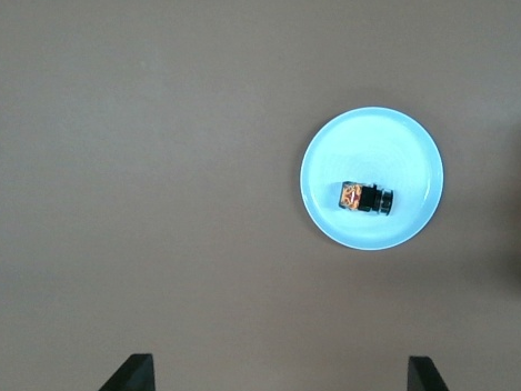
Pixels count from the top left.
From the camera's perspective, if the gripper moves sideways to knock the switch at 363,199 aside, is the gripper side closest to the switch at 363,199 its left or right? right
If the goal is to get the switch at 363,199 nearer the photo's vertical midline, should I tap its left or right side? right
